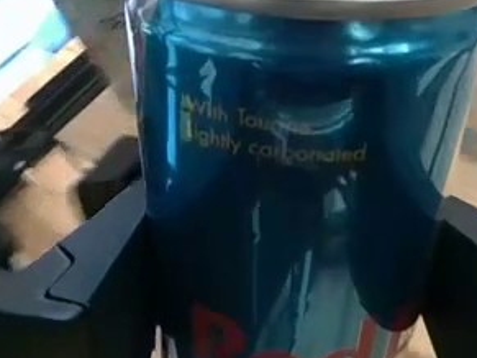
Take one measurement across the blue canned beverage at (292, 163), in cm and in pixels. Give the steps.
Physical span ~ 4.5 cm
Edge pixels: (143, 163), (451, 163)
Apparent span = 451 - 143 = 308 px
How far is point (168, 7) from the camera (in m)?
0.067
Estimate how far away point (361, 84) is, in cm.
6.3
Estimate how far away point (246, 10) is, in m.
0.062
